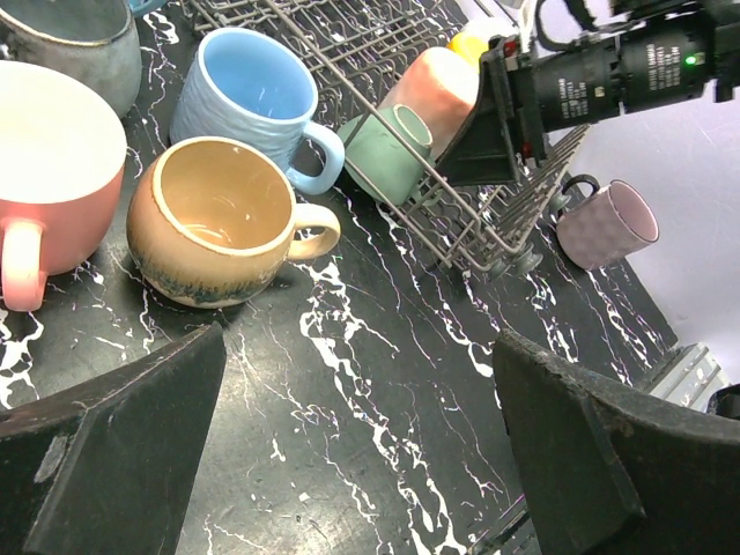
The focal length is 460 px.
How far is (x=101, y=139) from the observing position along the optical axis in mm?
225

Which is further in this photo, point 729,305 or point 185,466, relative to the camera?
point 729,305

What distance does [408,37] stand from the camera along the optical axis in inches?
24.69

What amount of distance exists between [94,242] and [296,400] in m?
0.166

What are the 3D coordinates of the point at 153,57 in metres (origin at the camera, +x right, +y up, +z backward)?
(-0.184, 0.197, -0.396)

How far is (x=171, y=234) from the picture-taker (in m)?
0.242

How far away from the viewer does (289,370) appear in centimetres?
33.2

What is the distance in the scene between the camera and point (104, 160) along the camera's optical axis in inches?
8.73

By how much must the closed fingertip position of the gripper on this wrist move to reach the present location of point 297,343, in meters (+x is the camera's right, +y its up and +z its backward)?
(-0.047, -0.029, -0.195)

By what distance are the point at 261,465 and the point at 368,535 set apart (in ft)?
0.292

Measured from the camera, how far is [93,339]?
0.277m

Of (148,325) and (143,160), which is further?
(143,160)

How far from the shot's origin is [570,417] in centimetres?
9.3

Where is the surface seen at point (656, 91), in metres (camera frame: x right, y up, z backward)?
(0.203, 0.130, -0.308)

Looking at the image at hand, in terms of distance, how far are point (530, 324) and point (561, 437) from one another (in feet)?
1.371

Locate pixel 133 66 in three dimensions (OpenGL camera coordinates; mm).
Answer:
(-156, 146, -306)

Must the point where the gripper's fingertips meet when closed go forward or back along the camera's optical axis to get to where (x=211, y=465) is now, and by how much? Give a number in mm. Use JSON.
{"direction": "forward", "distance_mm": 130}

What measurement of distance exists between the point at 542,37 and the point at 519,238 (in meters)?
0.157

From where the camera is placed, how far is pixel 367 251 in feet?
1.378

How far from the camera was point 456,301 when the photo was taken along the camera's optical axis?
44.9 cm

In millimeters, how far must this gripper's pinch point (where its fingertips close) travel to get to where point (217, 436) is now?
184

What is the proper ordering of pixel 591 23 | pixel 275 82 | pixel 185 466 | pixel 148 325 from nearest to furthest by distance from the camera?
pixel 185 466
pixel 148 325
pixel 591 23
pixel 275 82

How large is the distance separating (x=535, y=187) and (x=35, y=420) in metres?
0.515

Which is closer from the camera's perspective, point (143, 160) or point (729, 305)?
point (143, 160)

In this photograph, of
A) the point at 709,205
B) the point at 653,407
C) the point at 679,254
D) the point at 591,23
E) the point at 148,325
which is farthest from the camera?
the point at 679,254

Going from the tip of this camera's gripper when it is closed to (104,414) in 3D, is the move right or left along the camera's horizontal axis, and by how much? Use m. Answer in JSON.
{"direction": "left", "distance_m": 0.045}

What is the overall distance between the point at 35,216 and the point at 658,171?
2.383 feet
